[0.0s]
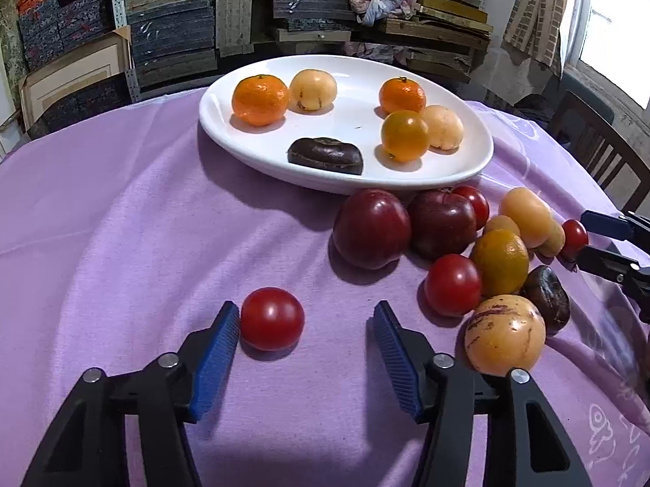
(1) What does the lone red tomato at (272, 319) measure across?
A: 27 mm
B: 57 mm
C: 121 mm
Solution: A: 27 mm
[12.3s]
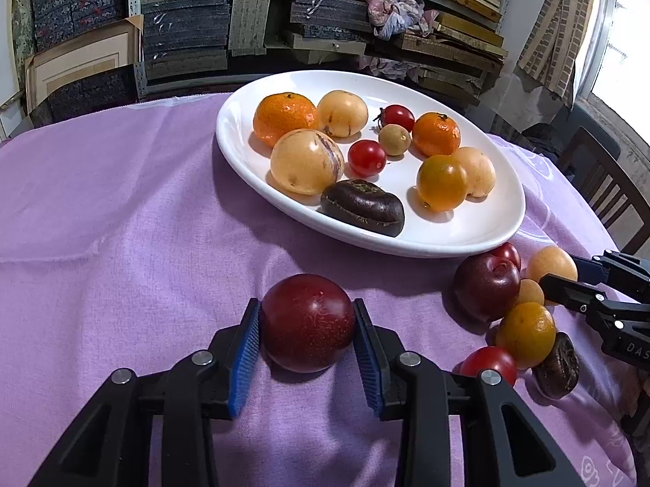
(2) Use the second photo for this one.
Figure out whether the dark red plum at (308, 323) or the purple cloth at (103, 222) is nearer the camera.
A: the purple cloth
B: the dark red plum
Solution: B: the dark red plum
